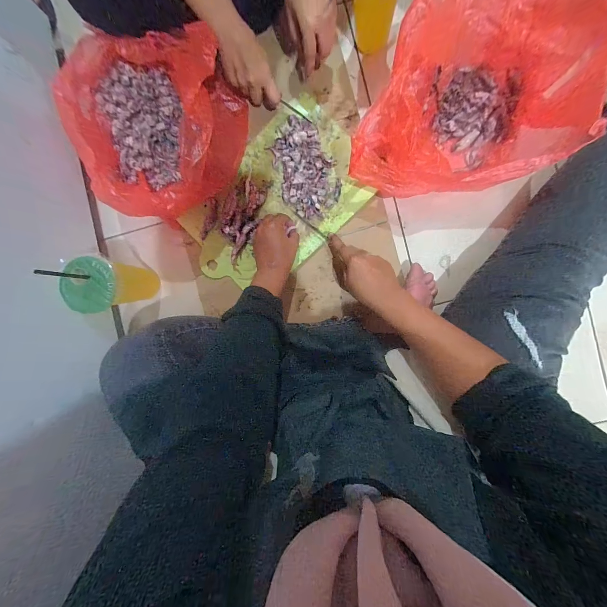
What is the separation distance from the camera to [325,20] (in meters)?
0.443

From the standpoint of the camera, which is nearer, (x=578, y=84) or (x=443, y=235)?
(x=578, y=84)

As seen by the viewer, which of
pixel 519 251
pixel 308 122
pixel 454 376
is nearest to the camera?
pixel 454 376

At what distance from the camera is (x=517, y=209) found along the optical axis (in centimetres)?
53.2

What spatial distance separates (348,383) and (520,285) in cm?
28.9

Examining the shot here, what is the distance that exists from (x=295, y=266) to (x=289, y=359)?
19.3 cm

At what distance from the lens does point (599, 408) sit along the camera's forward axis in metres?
0.552

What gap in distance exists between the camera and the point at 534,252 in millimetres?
423

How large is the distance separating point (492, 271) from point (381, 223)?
0.207m

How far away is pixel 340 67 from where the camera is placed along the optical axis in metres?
0.534

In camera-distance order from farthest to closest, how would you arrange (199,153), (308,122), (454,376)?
(308,122) → (199,153) → (454,376)

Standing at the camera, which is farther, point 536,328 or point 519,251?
point 519,251

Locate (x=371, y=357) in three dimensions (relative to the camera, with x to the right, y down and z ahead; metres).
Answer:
(0.107, 0.086, 0.434)

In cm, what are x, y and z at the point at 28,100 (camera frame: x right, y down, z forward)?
(-44.4, -32.7, 44.4)

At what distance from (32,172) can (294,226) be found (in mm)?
422

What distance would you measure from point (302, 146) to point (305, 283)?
0.841ft

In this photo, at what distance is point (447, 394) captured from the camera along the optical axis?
35.9 centimetres

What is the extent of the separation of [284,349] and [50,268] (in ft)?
1.274

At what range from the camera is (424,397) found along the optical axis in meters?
0.388

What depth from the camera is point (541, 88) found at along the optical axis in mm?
429

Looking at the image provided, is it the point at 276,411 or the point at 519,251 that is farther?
the point at 519,251

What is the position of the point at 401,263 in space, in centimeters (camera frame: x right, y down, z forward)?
(19.1, -7.8, 53.8)

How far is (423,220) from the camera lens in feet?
1.906
